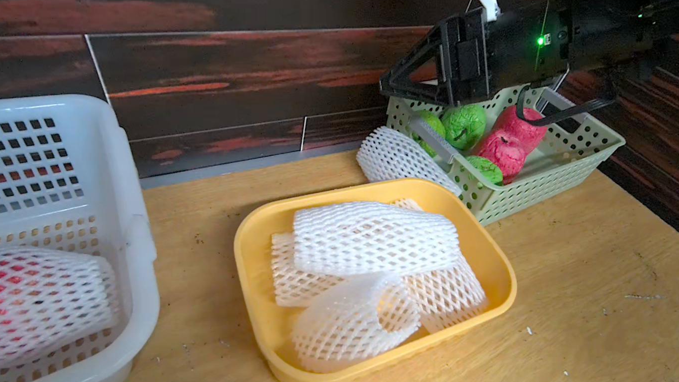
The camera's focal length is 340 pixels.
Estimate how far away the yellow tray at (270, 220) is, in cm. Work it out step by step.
Actual size ≈ 16.3 cm
Opposite edges: (338, 189), (405, 356)
Size in pixels = √((405 - 338)² + (356 - 189)²) = 180 px
Distance from the camera = focal length × actual size / size in pixels = 340 × 16.3 / 180 = 30.8 cm
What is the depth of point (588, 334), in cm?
36.2
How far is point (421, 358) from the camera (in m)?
0.32
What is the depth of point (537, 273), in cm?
40.7
